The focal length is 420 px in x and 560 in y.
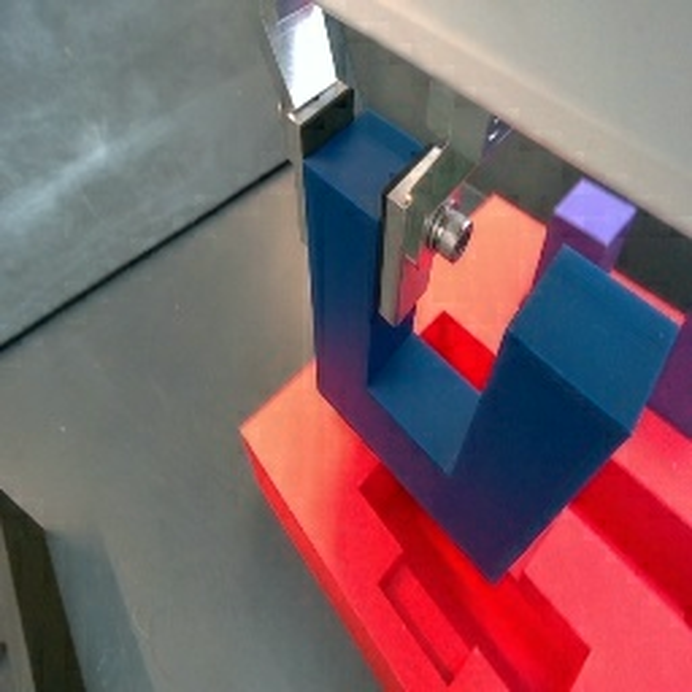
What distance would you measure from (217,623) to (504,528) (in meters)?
0.170

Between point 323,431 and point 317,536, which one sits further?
point 323,431

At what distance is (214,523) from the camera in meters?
0.263

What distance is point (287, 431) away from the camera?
0.753ft

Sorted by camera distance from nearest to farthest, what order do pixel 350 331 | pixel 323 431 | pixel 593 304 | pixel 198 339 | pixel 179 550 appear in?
pixel 593 304, pixel 350 331, pixel 323 431, pixel 179 550, pixel 198 339

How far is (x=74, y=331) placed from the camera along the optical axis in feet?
1.165

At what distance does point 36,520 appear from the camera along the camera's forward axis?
272mm

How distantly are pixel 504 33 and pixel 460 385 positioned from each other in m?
0.120

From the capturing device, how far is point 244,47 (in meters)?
0.442

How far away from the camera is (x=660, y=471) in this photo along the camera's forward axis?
0.668 ft

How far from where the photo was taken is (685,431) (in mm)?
212

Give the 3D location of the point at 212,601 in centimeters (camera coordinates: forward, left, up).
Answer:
(24.0, 7.2, -11.0)

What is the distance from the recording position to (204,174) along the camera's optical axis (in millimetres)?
417

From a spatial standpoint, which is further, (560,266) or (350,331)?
(350,331)

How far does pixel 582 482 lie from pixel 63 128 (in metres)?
0.440

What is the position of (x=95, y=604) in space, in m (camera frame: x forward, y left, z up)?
(0.243, 0.141, -0.113)

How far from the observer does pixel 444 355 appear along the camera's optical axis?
11.17 inches

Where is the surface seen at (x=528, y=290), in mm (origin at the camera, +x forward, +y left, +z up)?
(271, -123, 27)

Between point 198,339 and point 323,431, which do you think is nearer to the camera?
point 323,431

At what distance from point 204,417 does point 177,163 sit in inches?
8.26

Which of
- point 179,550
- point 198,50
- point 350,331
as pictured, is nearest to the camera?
point 350,331

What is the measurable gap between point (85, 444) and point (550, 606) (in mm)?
298

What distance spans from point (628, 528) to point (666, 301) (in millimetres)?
166
